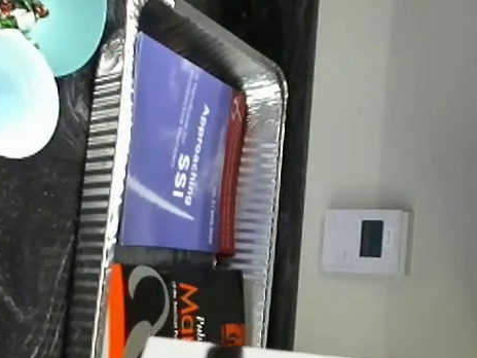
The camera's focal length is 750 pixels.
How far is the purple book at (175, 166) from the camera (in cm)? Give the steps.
Real span ≈ 22.1 cm
Edge pixels: (169, 246), (185, 60)
Apparent span = √((185 − 169)² + (246 − 60)²) = 187 px
Distance = focal length × real span ÷ apparent span = 750 × 22.1 ÷ 187 = 88.6 cm
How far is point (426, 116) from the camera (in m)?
0.97
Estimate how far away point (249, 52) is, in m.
0.99
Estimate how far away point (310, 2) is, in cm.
107.2
